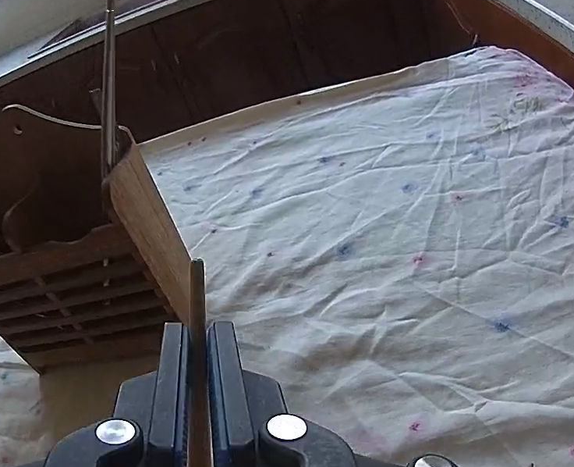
closest to cam between pixel (136, 255) and pixel (309, 289)? Pixel (136, 255).
Which of pixel (147, 126) or pixel (456, 372) is the shorter distance from the camera? Pixel (456, 372).
How far is pixel (357, 130) from where the picture was taken? 47.3cm.
Range to pixel (389, 243)? 34.7cm.
Along the viewing direction, how far away is pixel (146, 135)? 138.8cm.
